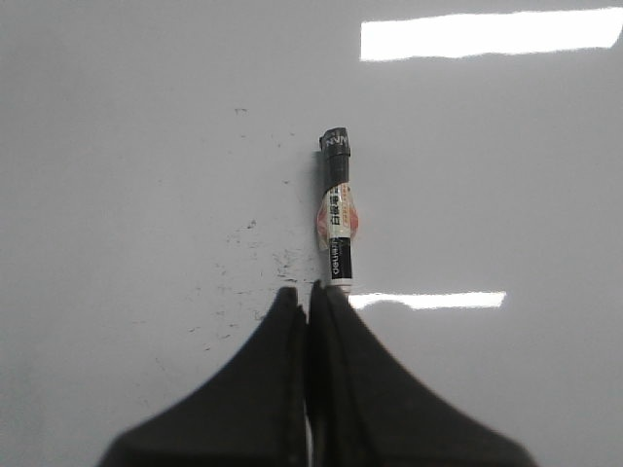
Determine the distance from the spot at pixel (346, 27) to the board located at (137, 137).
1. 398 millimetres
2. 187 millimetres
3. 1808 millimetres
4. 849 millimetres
2. 187 millimetres

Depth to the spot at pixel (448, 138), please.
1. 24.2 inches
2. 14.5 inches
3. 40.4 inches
2. 14.5 inches

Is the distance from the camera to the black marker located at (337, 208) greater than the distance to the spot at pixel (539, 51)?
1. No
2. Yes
1. No

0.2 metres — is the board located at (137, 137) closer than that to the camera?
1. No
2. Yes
1. No

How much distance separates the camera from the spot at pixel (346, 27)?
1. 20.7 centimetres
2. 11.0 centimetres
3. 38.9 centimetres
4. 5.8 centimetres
3. 38.9 centimetres

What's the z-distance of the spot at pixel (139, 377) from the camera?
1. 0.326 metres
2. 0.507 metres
1. 0.326 metres

